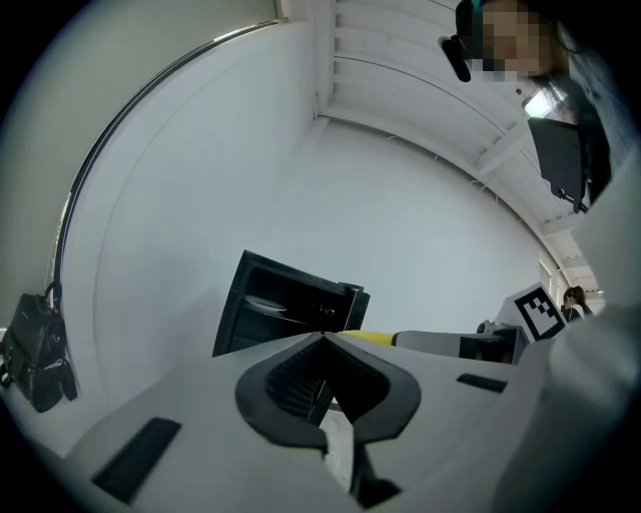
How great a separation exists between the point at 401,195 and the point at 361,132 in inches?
34.93

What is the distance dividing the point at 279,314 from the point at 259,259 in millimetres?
277

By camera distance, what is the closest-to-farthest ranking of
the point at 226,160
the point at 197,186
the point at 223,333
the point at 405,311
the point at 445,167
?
the point at 223,333
the point at 197,186
the point at 226,160
the point at 405,311
the point at 445,167

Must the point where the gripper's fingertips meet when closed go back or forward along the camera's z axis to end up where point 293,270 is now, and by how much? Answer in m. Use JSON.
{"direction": "forward", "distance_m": 0.315}

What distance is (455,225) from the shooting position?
4.145ft

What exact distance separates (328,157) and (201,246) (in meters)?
1.309

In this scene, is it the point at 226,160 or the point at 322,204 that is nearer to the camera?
the point at 226,160

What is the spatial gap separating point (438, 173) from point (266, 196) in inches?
72.61

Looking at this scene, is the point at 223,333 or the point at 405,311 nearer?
the point at 223,333

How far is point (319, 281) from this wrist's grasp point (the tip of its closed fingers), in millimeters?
350

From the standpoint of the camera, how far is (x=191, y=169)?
1.447 feet

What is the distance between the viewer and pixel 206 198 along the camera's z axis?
57.4 cm

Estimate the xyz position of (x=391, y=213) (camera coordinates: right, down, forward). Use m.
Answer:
(0.613, -0.380, 1.241)

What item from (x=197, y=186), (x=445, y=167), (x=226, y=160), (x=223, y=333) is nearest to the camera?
(x=223, y=333)

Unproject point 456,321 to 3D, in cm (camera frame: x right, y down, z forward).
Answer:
(132.1, 63.3, 113.0)

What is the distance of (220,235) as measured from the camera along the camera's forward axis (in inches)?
29.20

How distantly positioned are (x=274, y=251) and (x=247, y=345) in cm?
69.4

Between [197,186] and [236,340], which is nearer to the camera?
[197,186]

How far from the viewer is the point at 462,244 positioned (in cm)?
123.8

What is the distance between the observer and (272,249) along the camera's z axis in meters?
1.145

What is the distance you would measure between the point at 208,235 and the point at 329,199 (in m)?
0.936

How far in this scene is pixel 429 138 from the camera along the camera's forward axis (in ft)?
4.023

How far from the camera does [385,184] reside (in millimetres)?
1284

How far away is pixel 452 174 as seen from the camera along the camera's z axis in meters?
1.366

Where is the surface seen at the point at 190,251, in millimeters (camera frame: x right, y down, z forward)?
(-602, -23, 569)

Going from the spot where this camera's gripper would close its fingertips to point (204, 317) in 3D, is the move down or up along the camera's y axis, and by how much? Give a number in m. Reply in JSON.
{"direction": "down", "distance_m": 0.301}

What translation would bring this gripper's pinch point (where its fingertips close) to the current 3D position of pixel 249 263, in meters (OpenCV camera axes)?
(-0.196, -0.037, 0.265)
